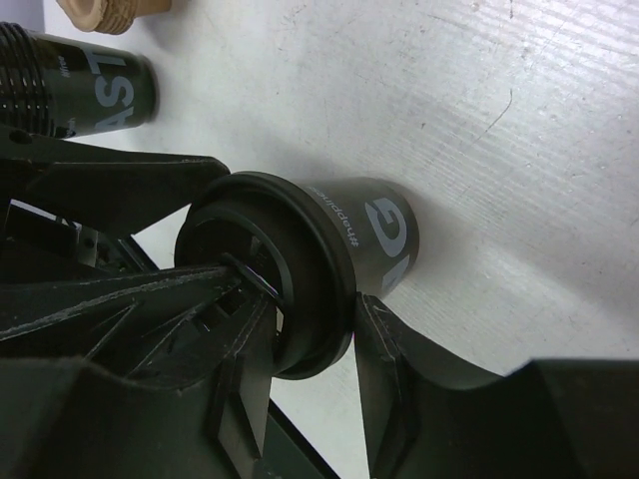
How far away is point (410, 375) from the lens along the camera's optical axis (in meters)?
0.071

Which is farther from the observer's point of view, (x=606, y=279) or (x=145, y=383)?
(x=606, y=279)

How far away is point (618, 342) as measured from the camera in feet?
0.545

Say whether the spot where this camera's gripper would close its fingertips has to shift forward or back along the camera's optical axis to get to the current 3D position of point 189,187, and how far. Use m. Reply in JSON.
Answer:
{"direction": "forward", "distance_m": 0.030}

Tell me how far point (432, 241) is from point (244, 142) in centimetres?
15.9

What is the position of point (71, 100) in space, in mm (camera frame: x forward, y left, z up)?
(294, 186, 104)

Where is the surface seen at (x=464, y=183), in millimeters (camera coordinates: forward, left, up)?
(193, -72, 27)

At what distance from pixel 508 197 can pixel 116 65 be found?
1.023 feet

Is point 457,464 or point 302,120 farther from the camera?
point 302,120

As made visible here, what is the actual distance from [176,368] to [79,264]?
13.2 cm

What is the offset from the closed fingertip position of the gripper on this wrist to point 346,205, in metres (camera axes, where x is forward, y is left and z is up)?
(0.008, -0.015, 0.032)

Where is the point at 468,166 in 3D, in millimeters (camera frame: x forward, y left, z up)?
(190, -73, 35)

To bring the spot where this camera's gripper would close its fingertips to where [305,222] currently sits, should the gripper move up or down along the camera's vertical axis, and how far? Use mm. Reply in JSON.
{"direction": "up", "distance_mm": 24}

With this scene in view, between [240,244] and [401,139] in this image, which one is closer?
[240,244]

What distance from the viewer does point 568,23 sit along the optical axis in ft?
0.496

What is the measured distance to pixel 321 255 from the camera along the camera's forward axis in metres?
0.137

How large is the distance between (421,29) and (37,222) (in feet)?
0.683

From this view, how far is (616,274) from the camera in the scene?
0.161m

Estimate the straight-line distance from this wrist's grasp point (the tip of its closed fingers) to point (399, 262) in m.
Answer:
0.056

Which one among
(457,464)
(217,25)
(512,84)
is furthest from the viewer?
(217,25)

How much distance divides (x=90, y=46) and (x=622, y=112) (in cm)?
35.5

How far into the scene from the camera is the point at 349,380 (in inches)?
10.99

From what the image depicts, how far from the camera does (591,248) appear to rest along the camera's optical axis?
0.164 metres

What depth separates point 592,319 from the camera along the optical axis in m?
0.170

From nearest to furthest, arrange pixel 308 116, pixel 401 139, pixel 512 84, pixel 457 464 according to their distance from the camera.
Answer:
pixel 457 464
pixel 512 84
pixel 401 139
pixel 308 116

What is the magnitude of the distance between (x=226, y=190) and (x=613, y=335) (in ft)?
0.573

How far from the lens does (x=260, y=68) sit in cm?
26.3
